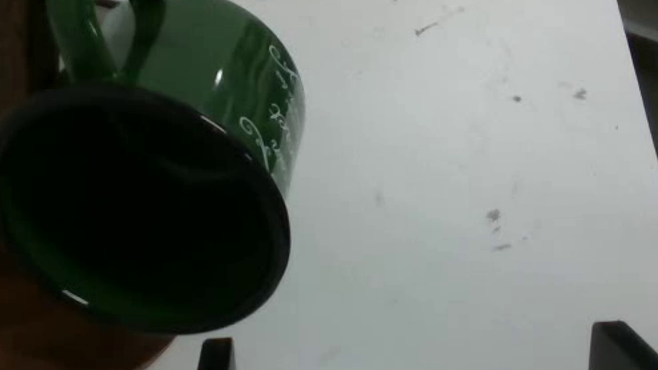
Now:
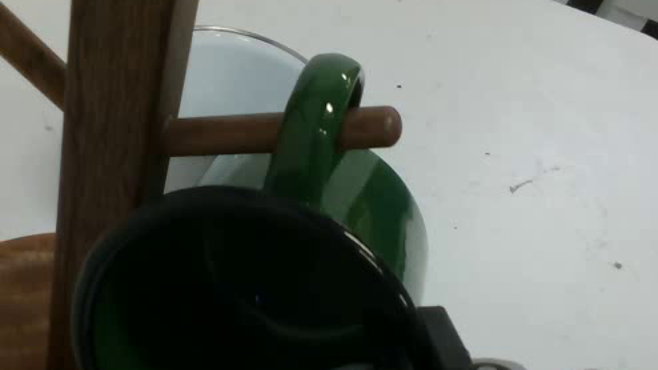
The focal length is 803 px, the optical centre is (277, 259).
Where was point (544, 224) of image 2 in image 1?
[448, 64]
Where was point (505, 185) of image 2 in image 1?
[411, 29]
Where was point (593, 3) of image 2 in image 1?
out of view
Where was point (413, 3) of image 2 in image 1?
out of view
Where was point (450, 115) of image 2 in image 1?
out of view
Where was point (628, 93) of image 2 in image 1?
out of view
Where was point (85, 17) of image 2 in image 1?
out of view
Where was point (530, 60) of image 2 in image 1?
out of view
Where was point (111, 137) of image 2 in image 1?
out of view
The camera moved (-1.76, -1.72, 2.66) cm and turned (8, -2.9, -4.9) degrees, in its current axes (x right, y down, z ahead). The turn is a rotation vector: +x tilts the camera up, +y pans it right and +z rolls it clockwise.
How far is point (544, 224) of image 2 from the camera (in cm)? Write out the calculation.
In image 1: (448, 64)
Lens distortion: small
Corrected for the turn = (448, 64) rotated by (-8, 2.9, 4.9) degrees = (498, 195)
Disparity in x = 498 - 544 = -46 px
Pixels from centre = 498 - 277 = 221 px
Depth = (focal length * move right - pixels from centre * move ahead) / disparity = (803 * (-1.76) - 221 * 2.66) / (-46) = (-1413.28 - 587.86) / (-46) = -2001.14 / (-46) = 43.5 cm
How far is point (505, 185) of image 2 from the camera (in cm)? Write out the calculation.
In image 1: (411, 29)
Lens distortion: small
Corrected for the turn = (411, 29) rotated by (-8, 2.9, 4.9) degrees = (463, 158)
Disparity in x = 463 - 505 = -42 px
Pixels from centre = 463 - 277 = 186 px
Depth = (focal length * move right - pixels from centre * move ahead) / disparity = (803 * (-1.76) - 186 * 2.66) / (-42) = (-1413.28 - 494.76) / (-42) = -1908.04 / (-42) = 45.4 cm
